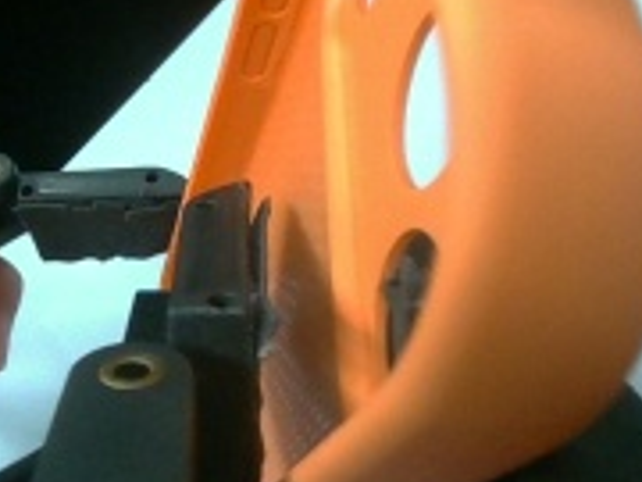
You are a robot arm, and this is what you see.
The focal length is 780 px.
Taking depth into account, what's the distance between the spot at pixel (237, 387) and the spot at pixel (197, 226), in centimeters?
2.7 cm
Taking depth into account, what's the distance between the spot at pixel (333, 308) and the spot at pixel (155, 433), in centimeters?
3.5 cm
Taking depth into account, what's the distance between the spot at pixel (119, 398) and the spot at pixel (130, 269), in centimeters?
31.0 cm
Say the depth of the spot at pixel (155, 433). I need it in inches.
2.4 in
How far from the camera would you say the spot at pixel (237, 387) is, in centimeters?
7.8 cm
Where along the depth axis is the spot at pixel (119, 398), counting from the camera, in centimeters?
6.6 cm
